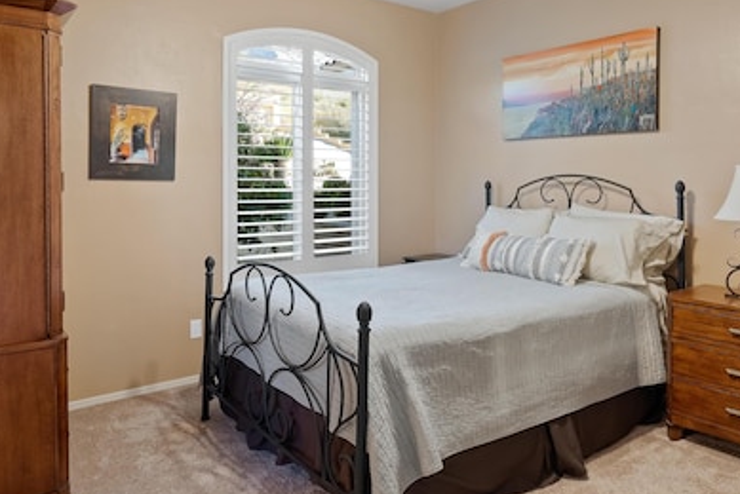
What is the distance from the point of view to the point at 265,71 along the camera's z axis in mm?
4308

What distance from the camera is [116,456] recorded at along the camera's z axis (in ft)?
10.3

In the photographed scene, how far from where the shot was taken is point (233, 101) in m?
4.17

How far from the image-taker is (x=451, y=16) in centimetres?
504

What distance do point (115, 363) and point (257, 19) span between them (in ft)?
8.09

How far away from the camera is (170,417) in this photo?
3616 mm

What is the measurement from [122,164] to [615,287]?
301 cm

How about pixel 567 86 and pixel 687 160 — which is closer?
pixel 687 160

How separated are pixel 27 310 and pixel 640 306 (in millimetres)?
2834

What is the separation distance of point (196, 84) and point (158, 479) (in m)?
2.41

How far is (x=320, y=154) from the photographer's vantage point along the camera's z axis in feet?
15.1

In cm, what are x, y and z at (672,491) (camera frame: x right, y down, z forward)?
(130, 104, 262)

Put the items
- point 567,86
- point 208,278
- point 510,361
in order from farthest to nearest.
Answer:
1. point 567,86
2. point 208,278
3. point 510,361

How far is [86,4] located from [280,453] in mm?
2792

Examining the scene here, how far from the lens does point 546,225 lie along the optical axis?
3.84m

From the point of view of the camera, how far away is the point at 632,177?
3.75 meters

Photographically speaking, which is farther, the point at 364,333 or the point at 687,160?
the point at 687,160

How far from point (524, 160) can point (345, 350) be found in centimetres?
269

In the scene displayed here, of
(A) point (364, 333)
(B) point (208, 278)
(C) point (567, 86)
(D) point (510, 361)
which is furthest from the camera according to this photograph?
(C) point (567, 86)

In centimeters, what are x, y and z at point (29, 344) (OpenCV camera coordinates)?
(-130, 36, 247)

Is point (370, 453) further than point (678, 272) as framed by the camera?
No

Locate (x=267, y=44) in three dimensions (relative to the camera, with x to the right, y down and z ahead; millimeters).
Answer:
(-738, -1474, 4290)

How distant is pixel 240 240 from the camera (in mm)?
4334
